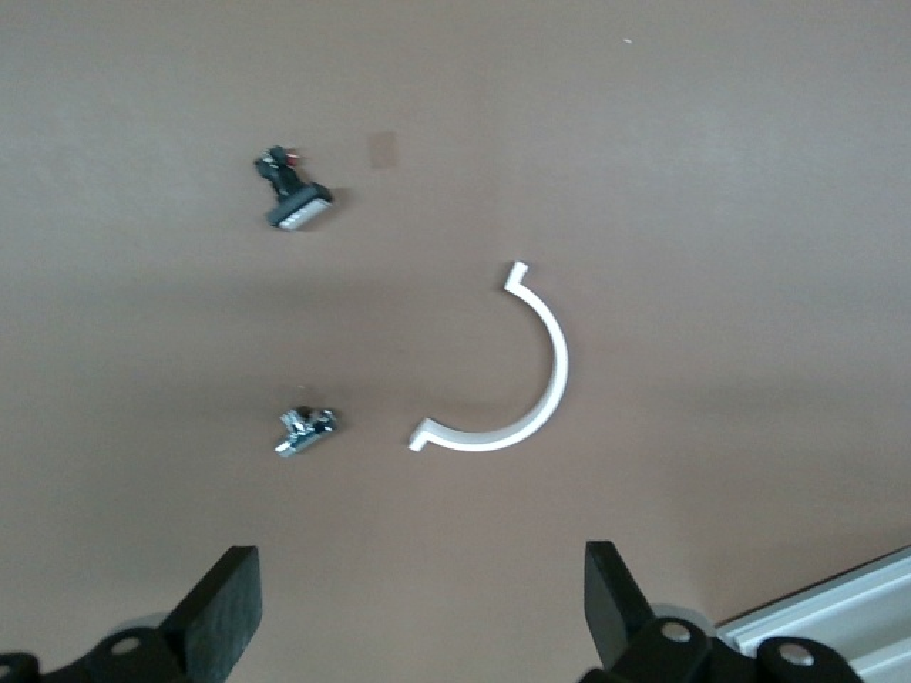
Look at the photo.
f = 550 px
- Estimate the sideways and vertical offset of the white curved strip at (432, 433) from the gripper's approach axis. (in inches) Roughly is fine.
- Left: 1 inch, down: 2 inches.
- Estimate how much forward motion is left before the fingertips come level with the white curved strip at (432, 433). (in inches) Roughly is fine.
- Approx. 13 inches.
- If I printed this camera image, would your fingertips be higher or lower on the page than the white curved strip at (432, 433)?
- In the camera image, the fingertips appear lower than the white curved strip at (432, 433).
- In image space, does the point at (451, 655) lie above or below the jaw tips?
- The point at (451, 655) appears below the jaw tips in the picture.
